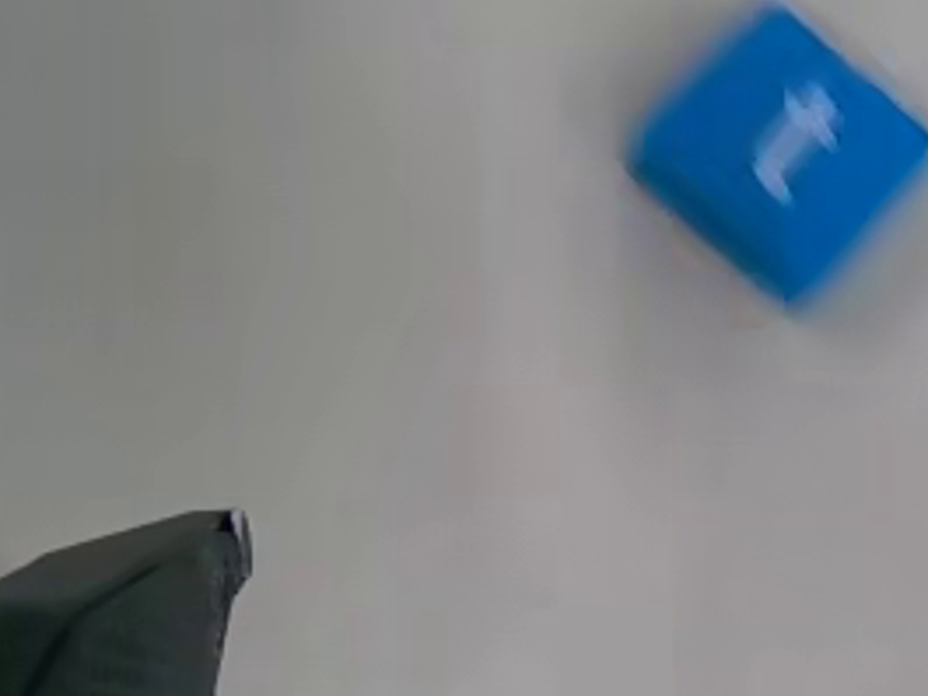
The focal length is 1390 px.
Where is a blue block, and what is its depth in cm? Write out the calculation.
Location: (779, 152)
Opposite edges: (695, 78), (866, 228)
Span in pixels = √((866 − 695)² + (228 − 78)²) = 227 px
Actual span ≈ 3.1 cm
Distance from the camera = focal length × actual span ÷ span in pixels = 1390 × 3.1 ÷ 227 = 19.0 cm
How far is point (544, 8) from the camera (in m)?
0.193
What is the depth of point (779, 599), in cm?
17.0
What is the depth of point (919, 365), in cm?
18.2
